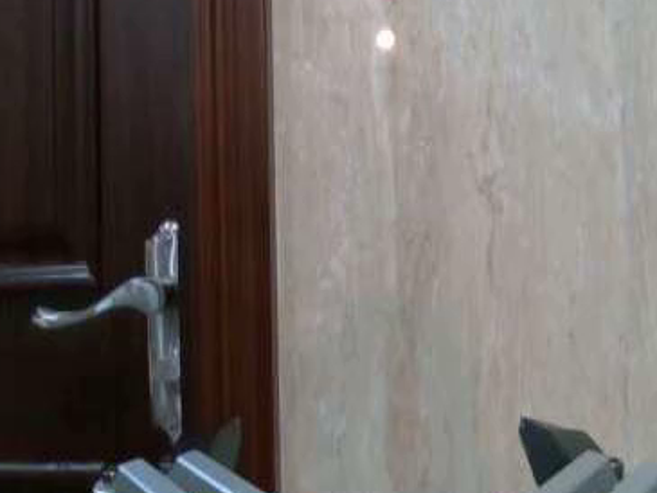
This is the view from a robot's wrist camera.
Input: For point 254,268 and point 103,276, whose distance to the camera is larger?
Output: I think point 103,276.
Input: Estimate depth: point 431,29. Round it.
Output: Estimated at 16 inches.
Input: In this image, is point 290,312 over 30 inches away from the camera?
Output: no
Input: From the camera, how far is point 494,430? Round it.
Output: Around 16 inches.
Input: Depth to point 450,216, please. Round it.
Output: 16 inches, roughly.
